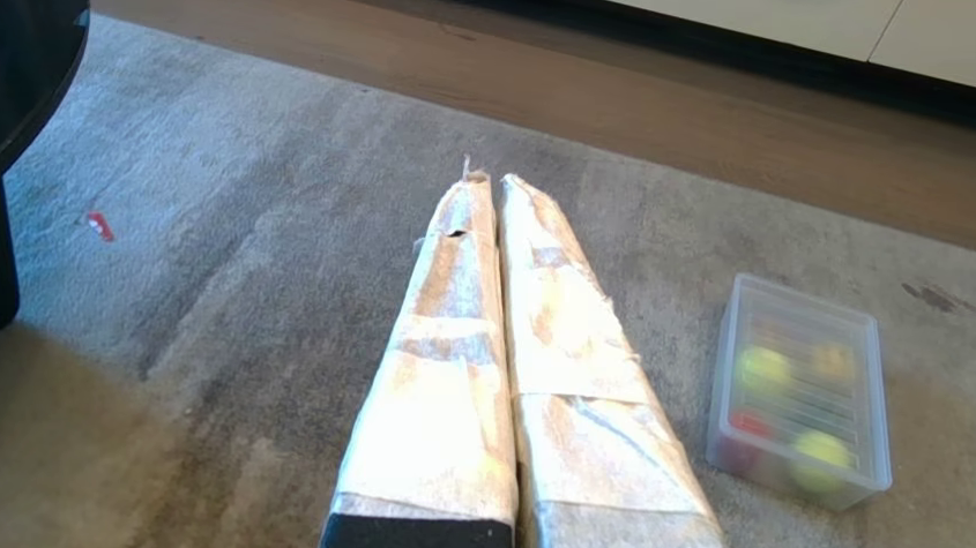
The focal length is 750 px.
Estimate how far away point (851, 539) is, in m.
0.81
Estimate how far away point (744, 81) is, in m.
1.54
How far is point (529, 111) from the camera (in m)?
1.37
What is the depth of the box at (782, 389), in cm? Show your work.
Actual size ≈ 19.1 cm
Edges: (717, 369), (886, 422)
Apparent size = √((886 − 717)² + (422 − 369)²) = 177 px
Depth = focal length × actual size ÷ apparent size = 750 × 19.1 ÷ 177 = 80.9 cm
